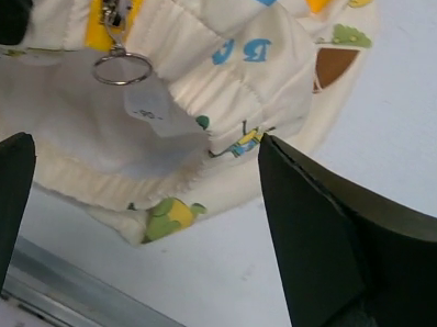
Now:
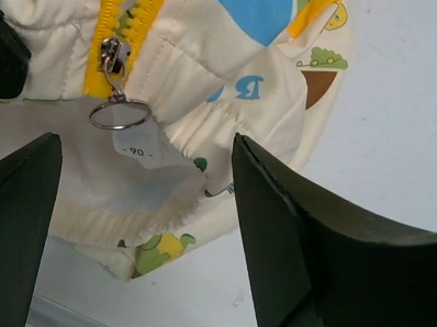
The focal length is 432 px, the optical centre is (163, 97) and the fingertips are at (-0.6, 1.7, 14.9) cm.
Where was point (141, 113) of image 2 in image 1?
[142, 69]
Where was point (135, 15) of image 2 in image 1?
out of view
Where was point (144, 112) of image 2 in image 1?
[145, 68]
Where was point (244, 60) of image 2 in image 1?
[245, 19]
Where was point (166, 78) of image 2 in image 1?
[167, 34]
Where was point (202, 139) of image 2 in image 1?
[207, 99]
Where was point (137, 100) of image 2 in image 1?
[138, 54]
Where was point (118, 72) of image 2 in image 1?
[118, 26]
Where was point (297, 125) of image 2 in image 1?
[304, 92]
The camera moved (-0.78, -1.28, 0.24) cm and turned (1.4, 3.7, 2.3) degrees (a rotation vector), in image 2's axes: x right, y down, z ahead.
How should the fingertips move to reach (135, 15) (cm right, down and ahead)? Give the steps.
Same point in image 1: out of view, so can't triangulate
Depth ≈ 13.1 cm
Right of the camera = (x − centre x) × depth / focal length = (135 − 163) × 13.1 / 432 = -0.8 cm
Down from the camera = (y − centre y) × depth / focal length = (15 − 97) × 13.1 / 432 = -2.5 cm
From the fingertips = (right, down, depth) − fingertips = (-0.8, -2.5, 13.1) − (-0.6, 1.7, 14.9) = (-0.2, -4.2, -1.8) cm
Would the fingertips close on that exact spot? no
